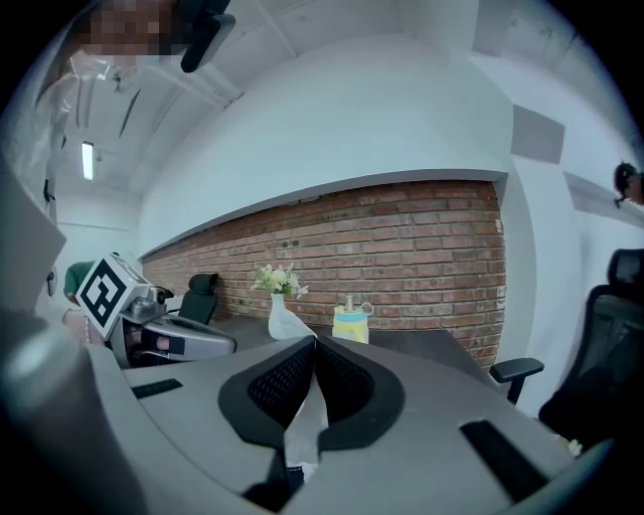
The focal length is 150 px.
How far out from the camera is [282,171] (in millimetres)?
690

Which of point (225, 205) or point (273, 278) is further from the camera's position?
point (225, 205)

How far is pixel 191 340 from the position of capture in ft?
0.38

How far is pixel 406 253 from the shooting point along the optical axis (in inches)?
24.52

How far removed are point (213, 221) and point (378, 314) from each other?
1181 millimetres

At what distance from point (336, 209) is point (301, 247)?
268mm

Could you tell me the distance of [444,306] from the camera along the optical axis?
555mm

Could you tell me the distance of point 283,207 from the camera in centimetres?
83.6

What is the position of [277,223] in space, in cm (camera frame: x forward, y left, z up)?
(84.9, 25.2, 22.1)

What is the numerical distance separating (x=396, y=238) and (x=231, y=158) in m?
1.15

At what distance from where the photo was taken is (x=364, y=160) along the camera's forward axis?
0.55 meters

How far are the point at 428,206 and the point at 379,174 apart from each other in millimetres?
274

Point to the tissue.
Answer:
(303, 426)

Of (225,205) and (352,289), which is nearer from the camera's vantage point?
(352,289)

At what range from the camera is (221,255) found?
1.02 meters

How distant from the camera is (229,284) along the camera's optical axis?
984mm

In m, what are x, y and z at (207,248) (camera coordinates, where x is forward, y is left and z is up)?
(1.087, 0.932, 0.107)

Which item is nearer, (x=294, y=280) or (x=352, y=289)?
(x=294, y=280)
